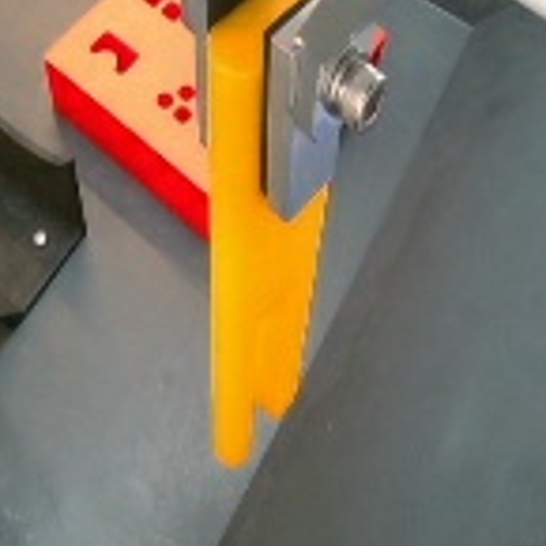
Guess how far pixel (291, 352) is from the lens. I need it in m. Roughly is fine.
Estimated at 0.21 m.
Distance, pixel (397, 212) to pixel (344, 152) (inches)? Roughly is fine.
About 3 in, straight-line.
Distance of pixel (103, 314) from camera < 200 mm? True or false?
False.
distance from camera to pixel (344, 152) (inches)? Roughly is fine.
Approximately 22 in.
